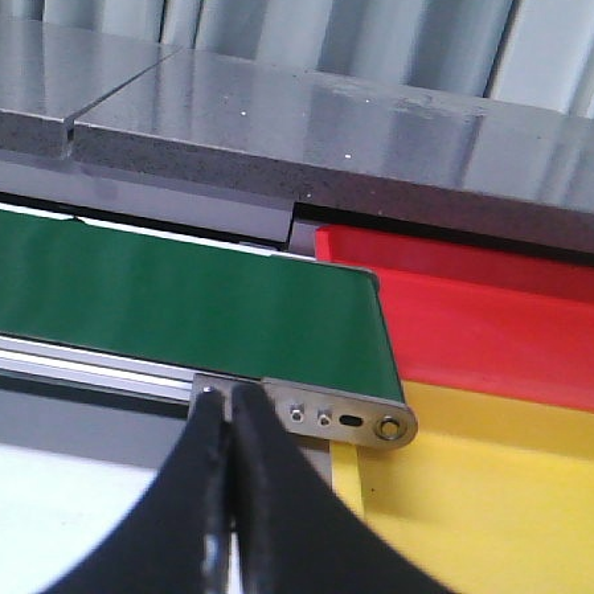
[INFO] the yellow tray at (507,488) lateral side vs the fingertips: right
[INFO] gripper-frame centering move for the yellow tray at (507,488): 160 millimeters to the right; 184 millimeters down
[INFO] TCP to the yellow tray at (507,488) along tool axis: 206 millimeters
